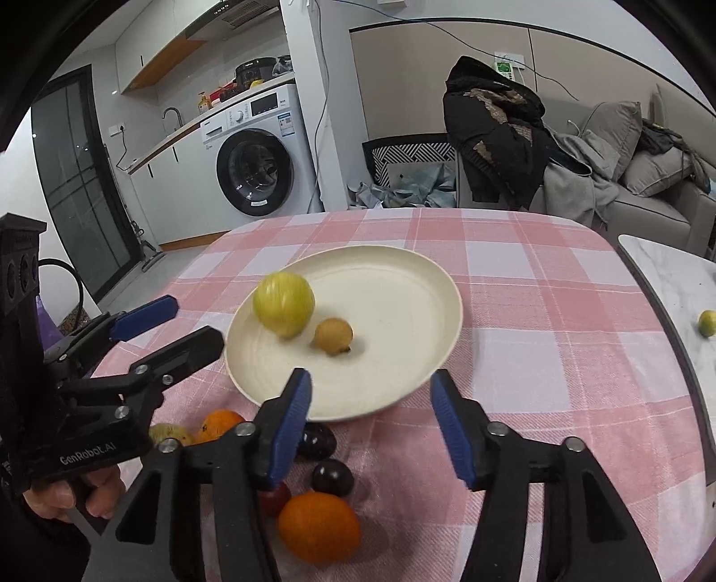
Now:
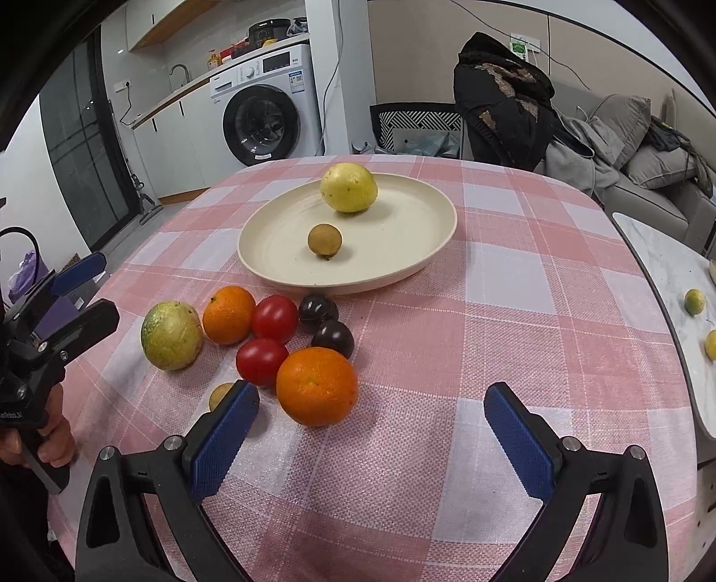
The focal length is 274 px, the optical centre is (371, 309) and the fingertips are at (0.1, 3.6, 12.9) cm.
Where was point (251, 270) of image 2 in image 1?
[242, 391]
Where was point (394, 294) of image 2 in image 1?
[395, 410]
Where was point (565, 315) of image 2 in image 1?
[580, 410]
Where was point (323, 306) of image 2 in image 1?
[319, 440]
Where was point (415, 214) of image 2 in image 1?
[416, 297]
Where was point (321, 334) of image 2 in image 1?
[320, 473]
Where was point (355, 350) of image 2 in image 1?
[357, 480]
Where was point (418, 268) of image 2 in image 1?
[422, 381]
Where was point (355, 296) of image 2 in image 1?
[353, 420]
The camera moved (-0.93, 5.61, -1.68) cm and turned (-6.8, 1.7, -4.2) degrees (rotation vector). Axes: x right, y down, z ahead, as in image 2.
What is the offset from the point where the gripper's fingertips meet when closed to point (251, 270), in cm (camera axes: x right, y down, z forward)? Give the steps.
In image 1: (242, 391)
Lens distortion: too large to triangulate
Depth ≈ 19.2 cm
Right of the camera ≈ -9.0 cm
Down from the camera ≈ -2.9 cm
From the fingertips = (right, down, depth) − fingertips = (-9.0, -2.9, 19.2) − (0.1, 3.6, 12.9) = (-9.1, -6.5, 6.3) cm
If I closed now, would that point be between the fingertips? no
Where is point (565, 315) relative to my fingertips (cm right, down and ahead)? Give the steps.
In image 1: (580, 410)
Lens distortion: too large to triangulate
Depth ≈ 16.3 cm
Right of the camera ≈ 14.1 cm
Down from the camera ≈ 0.5 cm
From the fingertips = (right, down, depth) − fingertips = (14.1, 0.5, 16.3) − (0.1, 3.6, 12.9) = (14.0, -3.1, 3.4) cm
If I closed now, would that point be between the fingertips? no
